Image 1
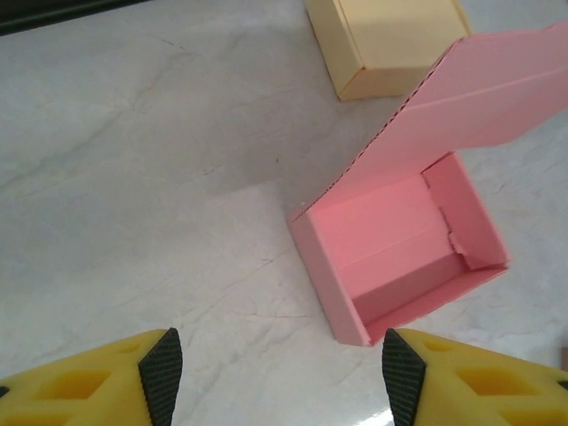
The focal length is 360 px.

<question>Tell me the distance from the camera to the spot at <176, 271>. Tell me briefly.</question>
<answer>Maybe 23.9 cm.</answer>
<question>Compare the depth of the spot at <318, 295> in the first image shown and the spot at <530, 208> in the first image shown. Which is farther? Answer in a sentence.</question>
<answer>My answer is the spot at <530, 208> in the first image shown.</answer>
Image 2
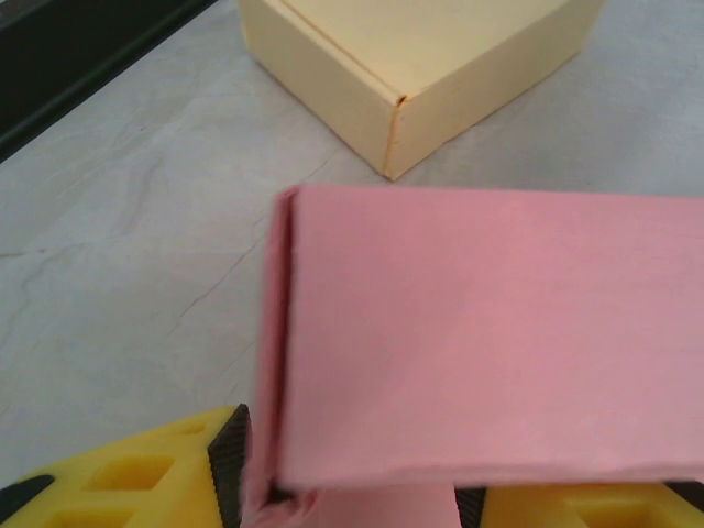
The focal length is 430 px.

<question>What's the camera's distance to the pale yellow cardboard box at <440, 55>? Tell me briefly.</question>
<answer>Estimated at 16.5 cm.</answer>
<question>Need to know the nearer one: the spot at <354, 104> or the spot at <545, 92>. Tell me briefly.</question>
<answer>That's the spot at <354, 104>.</answer>
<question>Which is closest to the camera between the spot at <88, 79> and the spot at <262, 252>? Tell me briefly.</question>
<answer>The closer one is the spot at <262, 252>.</answer>
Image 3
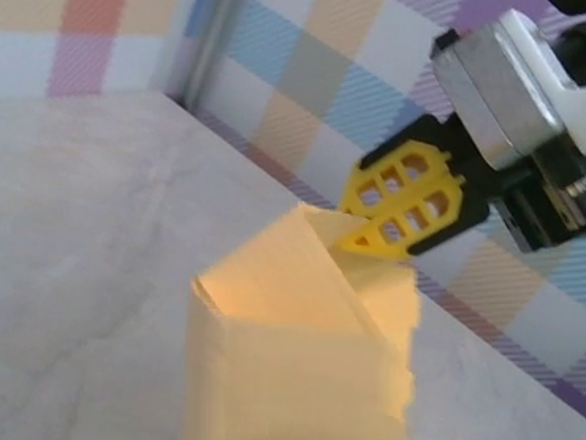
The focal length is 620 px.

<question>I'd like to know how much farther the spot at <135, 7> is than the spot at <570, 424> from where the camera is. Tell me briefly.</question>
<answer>Close to 12.7 cm.</answer>
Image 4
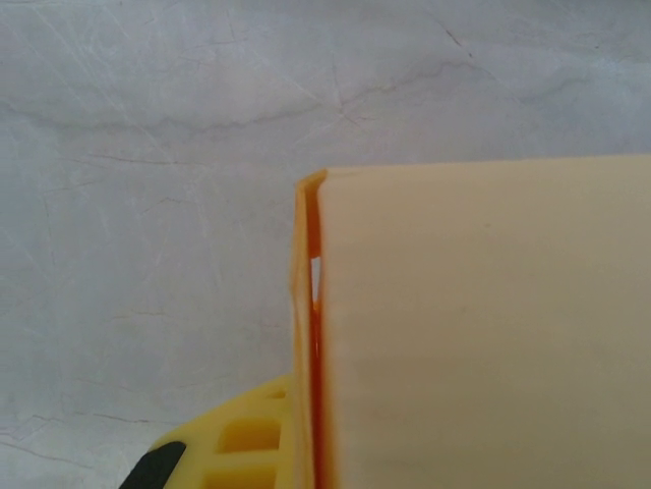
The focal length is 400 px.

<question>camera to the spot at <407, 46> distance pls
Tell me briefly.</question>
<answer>I'd estimate 17.8 cm.</answer>
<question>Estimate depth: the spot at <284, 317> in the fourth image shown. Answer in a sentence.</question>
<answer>The camera is 14.3 cm from the spot at <284, 317> in the fourth image shown.</answer>
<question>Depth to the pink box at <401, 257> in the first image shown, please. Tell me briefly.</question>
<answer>It's about 30.1 cm away.</answer>
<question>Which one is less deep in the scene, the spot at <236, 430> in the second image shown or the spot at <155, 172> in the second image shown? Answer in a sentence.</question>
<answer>The spot at <236, 430> in the second image shown is nearer.</answer>
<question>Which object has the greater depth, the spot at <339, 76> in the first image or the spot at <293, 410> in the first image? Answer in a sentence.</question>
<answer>It would be the spot at <339, 76> in the first image.</answer>
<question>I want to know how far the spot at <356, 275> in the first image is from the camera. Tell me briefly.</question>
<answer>It's roughly 28.2 cm from the lens.</answer>
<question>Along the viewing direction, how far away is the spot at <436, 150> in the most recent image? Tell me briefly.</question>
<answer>I'd say 16.8 cm.</answer>
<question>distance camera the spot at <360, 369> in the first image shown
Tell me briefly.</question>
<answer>I'd estimate 26.2 cm.</answer>
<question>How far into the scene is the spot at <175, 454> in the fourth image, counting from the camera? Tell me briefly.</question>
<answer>About 5.8 cm from the camera.</answer>
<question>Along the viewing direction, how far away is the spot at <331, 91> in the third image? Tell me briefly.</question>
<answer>84.9 cm or so.</answer>
